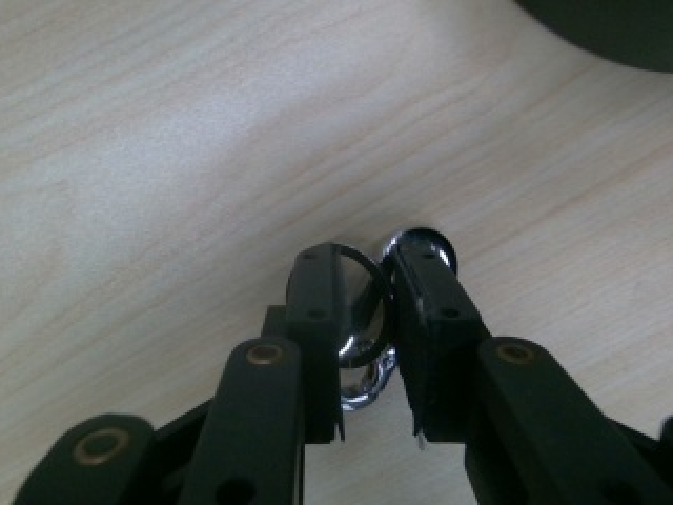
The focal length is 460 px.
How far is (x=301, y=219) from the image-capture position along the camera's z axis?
0.374ft

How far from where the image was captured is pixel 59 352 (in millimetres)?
112

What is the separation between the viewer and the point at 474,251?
0.397 ft

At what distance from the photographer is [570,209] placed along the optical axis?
4.82 inches

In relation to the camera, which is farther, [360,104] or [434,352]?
[360,104]

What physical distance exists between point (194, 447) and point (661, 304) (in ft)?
0.43

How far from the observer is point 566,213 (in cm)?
12.3

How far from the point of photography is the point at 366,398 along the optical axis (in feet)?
0.33

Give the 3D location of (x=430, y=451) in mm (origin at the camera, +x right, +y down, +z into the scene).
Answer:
(26, 56, 129)

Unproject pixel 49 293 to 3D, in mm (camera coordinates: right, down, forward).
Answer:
(-71, 10, 109)

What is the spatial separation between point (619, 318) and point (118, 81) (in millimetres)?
144

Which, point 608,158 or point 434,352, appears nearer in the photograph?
point 434,352

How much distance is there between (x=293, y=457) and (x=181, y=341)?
7.3 cm

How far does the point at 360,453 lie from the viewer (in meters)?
0.13

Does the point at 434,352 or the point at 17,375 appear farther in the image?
the point at 17,375

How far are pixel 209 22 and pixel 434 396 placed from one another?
0.09m

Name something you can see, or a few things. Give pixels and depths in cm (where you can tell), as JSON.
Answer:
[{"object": "tabletop", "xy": [89, 158], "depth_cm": 10.5}, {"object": "silver key ring", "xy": [360, 348]}]

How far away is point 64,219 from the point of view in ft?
0.35
